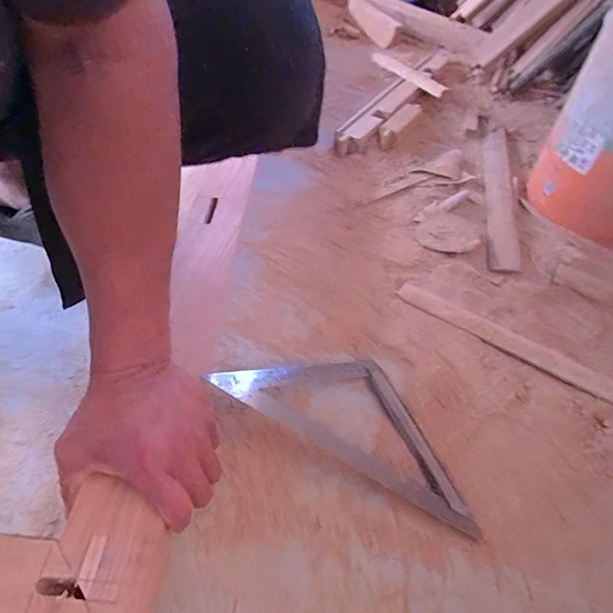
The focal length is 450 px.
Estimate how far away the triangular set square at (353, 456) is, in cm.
48.6
